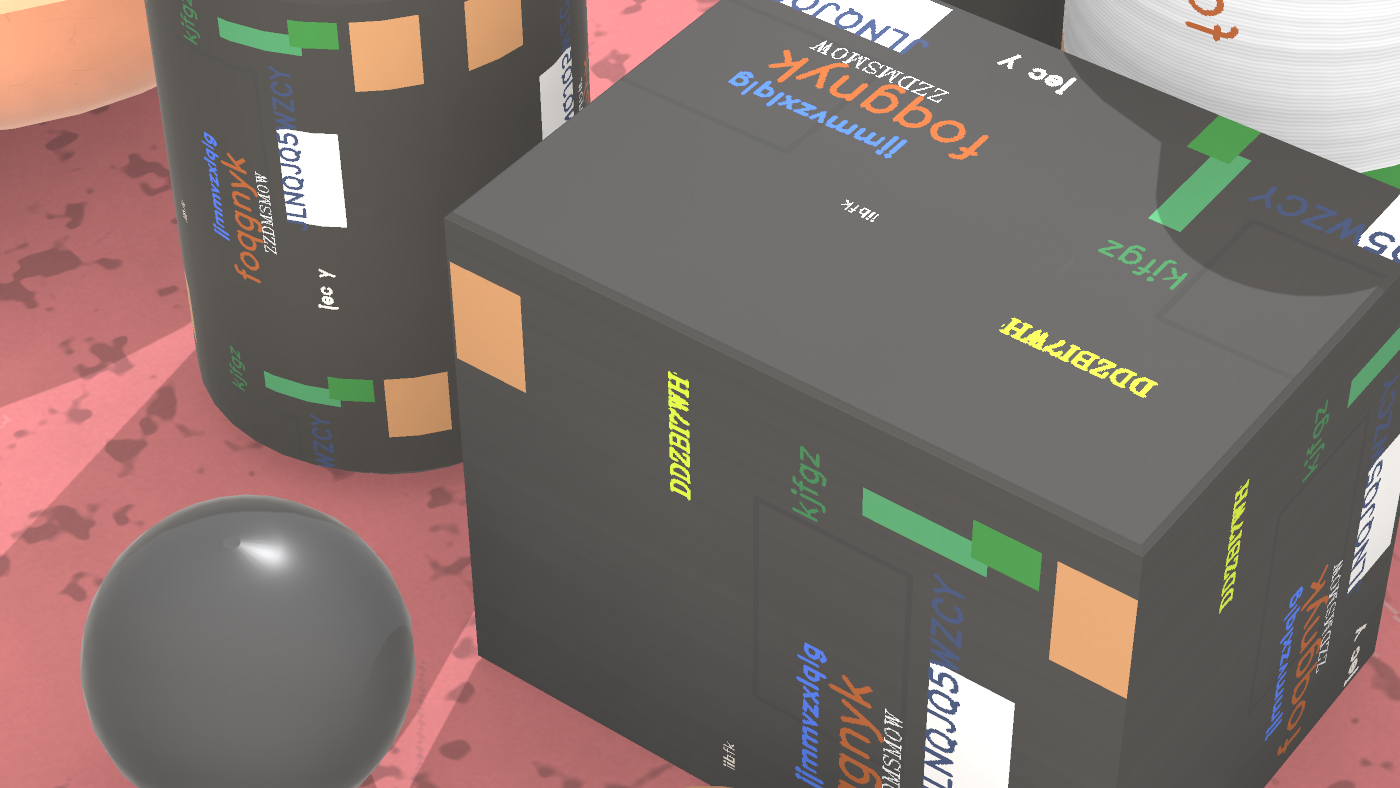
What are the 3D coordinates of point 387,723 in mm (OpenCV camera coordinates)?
(-40, 42, 416)

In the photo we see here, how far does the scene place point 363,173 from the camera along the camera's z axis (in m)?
0.43

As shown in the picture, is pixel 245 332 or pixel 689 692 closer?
pixel 689 692

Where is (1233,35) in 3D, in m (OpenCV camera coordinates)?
(0.068, -0.046, 0.420)

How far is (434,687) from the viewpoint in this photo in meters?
0.45

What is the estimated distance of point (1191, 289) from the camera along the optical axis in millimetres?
387

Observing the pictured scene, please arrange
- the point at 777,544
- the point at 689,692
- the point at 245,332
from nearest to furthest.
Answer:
the point at 777,544
the point at 689,692
the point at 245,332

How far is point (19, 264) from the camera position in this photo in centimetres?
51.7

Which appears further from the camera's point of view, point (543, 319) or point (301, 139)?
point (301, 139)

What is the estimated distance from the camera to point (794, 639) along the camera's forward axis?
404 mm

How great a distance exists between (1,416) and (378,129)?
94mm

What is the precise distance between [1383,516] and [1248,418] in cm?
6.4

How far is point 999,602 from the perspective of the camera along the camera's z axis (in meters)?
0.38

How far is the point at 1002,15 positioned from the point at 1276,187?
0.07 metres

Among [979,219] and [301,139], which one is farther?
[301,139]

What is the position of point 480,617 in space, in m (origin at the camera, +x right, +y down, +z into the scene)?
(-0.030, 0.030, 0.446)

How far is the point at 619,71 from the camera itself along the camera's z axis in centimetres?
55.3

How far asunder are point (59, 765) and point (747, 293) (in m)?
0.12

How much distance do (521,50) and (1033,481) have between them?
4.25 inches

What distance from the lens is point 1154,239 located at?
1.294ft

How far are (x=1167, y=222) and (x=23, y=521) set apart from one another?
0.579 feet

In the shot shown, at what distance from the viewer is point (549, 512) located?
42.1cm

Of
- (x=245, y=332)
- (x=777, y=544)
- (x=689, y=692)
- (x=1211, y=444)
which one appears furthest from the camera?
(x=245, y=332)
